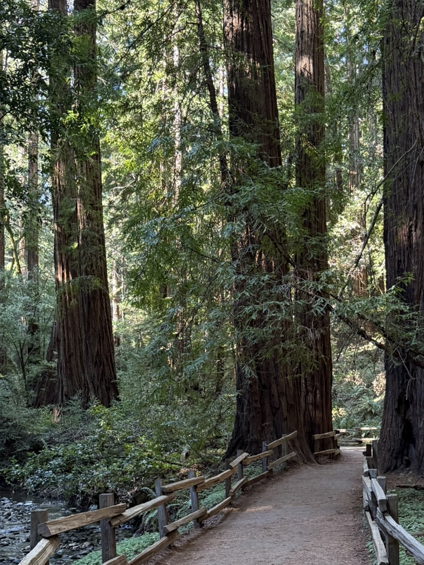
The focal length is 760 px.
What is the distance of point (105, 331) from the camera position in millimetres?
21253

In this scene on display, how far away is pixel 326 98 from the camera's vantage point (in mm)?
17065

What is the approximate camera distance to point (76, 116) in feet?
44.2

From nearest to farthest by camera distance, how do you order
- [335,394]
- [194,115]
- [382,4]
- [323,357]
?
[382,4] < [194,115] < [323,357] < [335,394]

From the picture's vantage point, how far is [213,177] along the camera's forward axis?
13.2m

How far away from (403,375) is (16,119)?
24.4ft

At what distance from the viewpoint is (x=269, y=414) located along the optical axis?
16231mm

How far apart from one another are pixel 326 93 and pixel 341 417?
1326cm

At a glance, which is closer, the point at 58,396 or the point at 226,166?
the point at 226,166

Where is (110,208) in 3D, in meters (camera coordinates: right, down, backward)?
(-2.72, -1.95, -21.37)

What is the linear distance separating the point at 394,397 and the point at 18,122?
7583 mm

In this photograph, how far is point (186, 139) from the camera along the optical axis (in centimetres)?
1322

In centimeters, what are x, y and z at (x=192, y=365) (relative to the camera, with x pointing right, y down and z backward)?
(-30, 131, -1184)

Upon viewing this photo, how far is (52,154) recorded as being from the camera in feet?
53.3

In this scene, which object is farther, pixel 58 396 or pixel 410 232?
pixel 58 396

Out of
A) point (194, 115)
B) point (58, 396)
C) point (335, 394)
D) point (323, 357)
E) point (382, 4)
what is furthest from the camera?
point (335, 394)

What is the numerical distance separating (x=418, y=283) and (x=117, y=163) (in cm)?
1179

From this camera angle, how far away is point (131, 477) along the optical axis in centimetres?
1473

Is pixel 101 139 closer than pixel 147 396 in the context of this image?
No

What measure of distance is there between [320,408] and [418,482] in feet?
21.7

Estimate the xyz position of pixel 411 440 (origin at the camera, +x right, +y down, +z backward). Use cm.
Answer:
(351, 276, -1283)

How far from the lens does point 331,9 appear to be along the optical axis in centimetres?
1774

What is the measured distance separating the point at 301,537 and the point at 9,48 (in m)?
7.93
